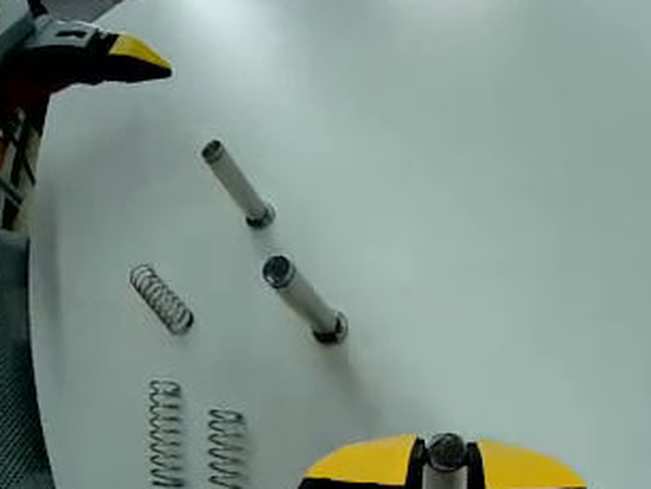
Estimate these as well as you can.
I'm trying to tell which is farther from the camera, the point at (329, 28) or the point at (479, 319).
The point at (329, 28).
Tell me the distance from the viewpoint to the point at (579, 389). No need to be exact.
153 mm.
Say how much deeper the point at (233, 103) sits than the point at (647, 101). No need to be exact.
115 mm.
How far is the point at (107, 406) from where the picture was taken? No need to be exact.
224 mm.
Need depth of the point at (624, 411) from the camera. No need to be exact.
142 mm.
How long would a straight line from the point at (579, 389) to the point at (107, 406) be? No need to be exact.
239 mm.
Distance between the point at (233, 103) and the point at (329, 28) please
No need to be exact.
102 mm.
